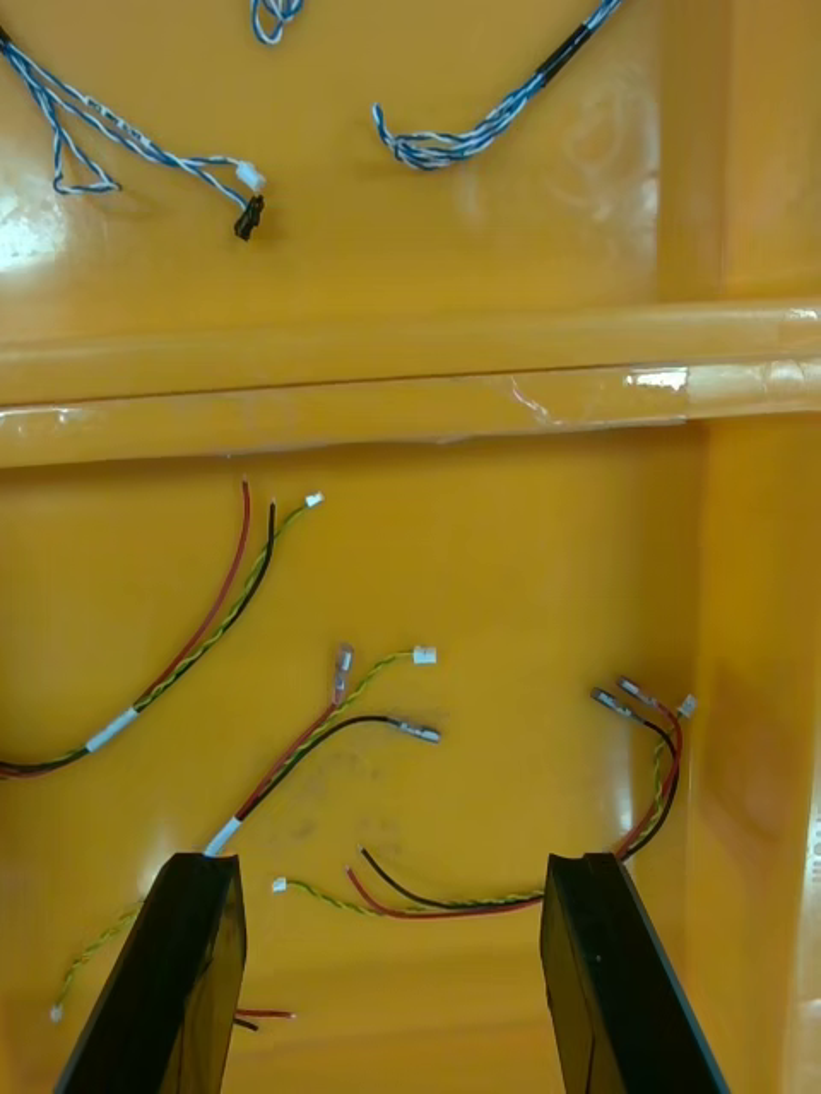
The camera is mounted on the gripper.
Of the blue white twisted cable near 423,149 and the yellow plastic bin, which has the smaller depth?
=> the yellow plastic bin
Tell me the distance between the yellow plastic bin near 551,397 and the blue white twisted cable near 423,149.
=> 10.4 centimetres
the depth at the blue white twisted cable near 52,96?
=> 20.9 centimetres
